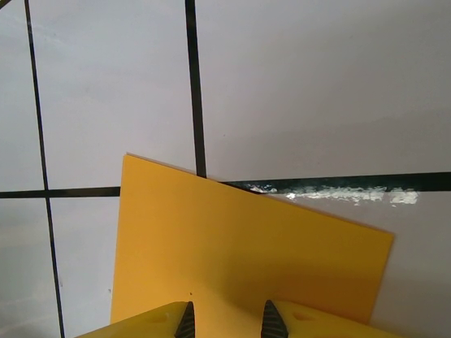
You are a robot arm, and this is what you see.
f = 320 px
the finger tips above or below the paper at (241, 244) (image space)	below
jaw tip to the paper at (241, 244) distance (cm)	2
